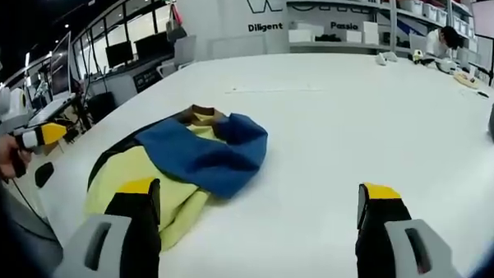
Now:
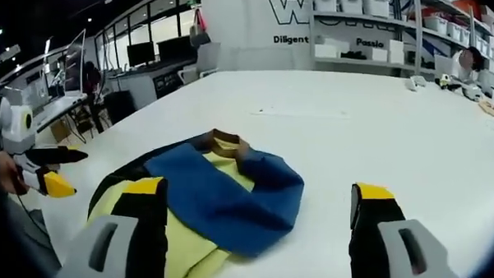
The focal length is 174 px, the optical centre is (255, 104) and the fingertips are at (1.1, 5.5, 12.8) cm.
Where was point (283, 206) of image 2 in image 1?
[251, 152]
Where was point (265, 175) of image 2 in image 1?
[234, 131]
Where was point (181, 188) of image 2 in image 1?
[167, 152]
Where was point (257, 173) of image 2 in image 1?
[229, 131]
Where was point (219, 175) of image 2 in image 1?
[198, 140]
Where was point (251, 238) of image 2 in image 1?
[226, 180]
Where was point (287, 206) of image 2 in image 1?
[254, 152]
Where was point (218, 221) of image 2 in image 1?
[198, 172]
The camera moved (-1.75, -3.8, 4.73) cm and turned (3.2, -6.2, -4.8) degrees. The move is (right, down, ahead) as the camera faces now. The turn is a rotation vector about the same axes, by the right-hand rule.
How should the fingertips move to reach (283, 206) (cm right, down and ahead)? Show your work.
Same point in image 1: (251, 152)
Lens distortion: too large to triangulate
Depth by eye ≈ 16.7 cm
Right of the camera ≈ 3.1 cm
Down from the camera ≈ 11.2 cm
Offset = (right, down, depth) − fingertips = (3.1, 11.2, 16.7) − (1.1, 5.5, 12.8) = (2.0, 5.7, 3.9) cm
Between the fingers? no
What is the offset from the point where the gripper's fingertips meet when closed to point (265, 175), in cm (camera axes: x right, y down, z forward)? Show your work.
Same point in image 1: (234, 131)
Lens distortion: too large to triangulate
Depth by eye ≈ 21.7 cm
Right of the camera ≈ 1.2 cm
Down from the camera ≈ 9.4 cm
Offset = (right, down, depth) − fingertips = (1.2, 9.4, 21.7) − (1.1, 5.5, 12.8) = (0.1, 3.9, 8.9) cm
Between the fingers? no
